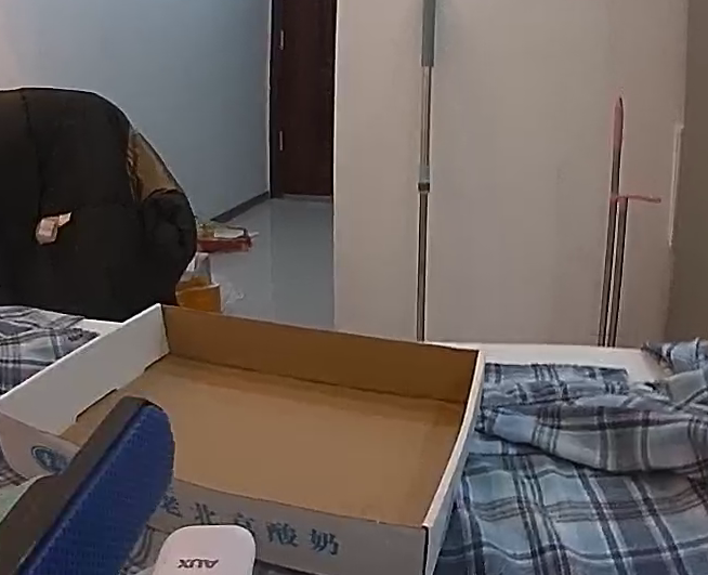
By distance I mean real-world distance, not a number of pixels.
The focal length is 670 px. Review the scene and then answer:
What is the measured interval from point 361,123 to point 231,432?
1.490m

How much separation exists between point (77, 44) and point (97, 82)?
0.215 meters

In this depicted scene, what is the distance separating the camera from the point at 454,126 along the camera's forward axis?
1719 millimetres

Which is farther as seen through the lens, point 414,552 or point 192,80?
point 192,80

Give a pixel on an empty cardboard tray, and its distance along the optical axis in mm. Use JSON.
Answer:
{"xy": [457, 451], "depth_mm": 309}

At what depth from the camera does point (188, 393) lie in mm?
438

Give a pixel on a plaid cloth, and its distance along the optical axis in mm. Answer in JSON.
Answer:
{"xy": [615, 571], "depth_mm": 278}

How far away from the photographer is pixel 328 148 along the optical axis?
14.878 ft

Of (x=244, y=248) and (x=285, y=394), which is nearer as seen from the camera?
(x=285, y=394)

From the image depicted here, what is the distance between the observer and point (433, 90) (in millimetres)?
1706

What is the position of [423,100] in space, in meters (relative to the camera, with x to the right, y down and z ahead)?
(0.180, -0.495, 1.708)

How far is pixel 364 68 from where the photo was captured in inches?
68.42

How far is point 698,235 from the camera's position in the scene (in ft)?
4.506

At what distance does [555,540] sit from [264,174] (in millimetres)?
4519

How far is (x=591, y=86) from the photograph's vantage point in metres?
1.593

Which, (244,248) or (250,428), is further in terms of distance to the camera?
(244,248)

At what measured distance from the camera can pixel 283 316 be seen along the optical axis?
8.523ft

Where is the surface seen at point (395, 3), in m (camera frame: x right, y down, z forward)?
(0.099, -0.755, 1.667)

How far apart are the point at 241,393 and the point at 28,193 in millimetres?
1310
